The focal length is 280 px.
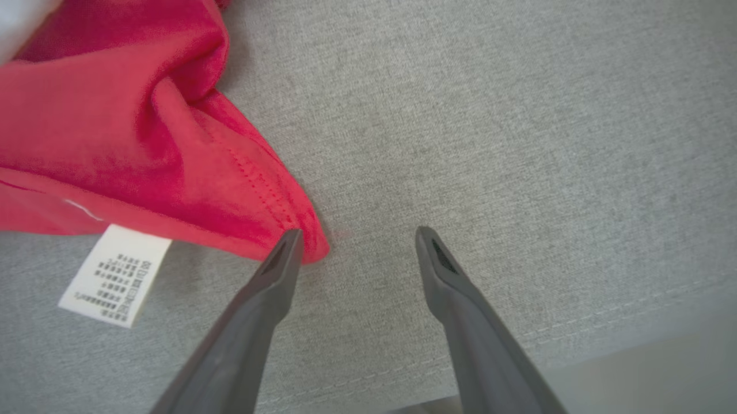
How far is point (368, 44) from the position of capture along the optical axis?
12.7 centimetres

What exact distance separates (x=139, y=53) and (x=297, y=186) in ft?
0.267

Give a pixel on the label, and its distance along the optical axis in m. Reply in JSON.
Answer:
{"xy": [116, 276], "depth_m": 0.094}

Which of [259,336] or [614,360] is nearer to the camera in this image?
[259,336]

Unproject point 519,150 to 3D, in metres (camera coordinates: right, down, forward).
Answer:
(0.062, -0.033, 0.117)

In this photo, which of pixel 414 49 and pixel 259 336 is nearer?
pixel 259 336

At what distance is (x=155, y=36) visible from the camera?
115mm

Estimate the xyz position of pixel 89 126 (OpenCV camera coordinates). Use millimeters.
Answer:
(-111, -41, 106)

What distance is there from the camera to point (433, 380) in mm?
117

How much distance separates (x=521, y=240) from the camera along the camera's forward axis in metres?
0.116

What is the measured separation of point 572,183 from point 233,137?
0.144m

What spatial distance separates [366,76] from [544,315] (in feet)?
0.421

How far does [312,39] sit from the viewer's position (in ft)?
0.427

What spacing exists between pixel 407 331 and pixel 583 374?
0.076 metres

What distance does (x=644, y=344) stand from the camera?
0.114 meters

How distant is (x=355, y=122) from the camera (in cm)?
12.3

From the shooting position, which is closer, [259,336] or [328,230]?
[259,336]

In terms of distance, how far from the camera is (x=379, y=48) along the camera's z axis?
0.416 ft
